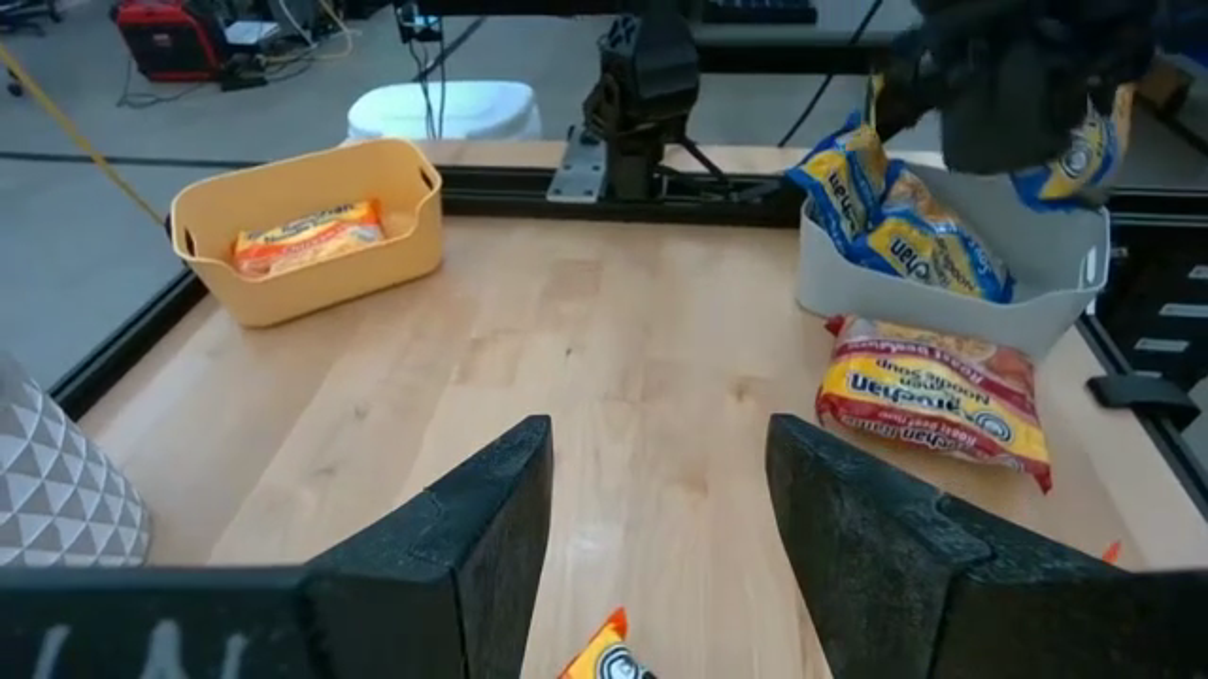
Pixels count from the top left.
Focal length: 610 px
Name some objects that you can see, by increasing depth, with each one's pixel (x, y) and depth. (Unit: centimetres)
- white textured bin: [63, 502]; 28.8 cm
- orange snack bag: [967, 398]; 37.0 cm
- blue snack bag: [912, 236]; 43.0 cm
- blue snack bag: [842, 178]; 44.0 cm
- light gray plastic bin: [1057, 263]; 46.6 cm
- tan plastic basket: [206, 217]; 51.8 cm
- orange snack bag: [353, 225]; 54.6 cm
- white plastic stool: [474, 110]; 136.4 cm
- red black machine: [168, 40]; 325.9 cm

